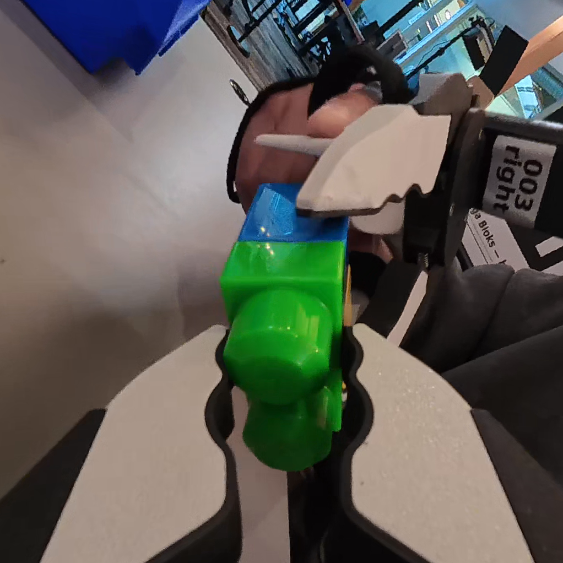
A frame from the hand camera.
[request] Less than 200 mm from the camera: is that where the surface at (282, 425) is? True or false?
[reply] true
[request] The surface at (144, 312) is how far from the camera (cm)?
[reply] 23.7 cm or so.
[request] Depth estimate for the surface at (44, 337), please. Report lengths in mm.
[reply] 181 mm, roughly.
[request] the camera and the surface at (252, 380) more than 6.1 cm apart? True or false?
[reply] true
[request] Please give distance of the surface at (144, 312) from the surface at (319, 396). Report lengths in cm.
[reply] 14.5 cm
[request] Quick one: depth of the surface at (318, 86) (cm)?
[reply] 18.8 cm.
